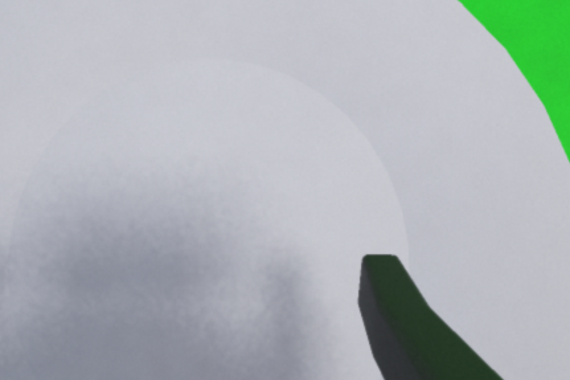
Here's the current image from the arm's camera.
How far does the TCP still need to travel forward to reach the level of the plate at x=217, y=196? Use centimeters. approximately 9.0 cm
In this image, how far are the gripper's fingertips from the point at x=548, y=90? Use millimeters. approximately 161 mm
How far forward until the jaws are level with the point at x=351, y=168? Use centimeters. approximately 8.9 cm
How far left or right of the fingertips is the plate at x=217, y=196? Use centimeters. 1.2 cm right
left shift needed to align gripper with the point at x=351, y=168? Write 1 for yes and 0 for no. 0
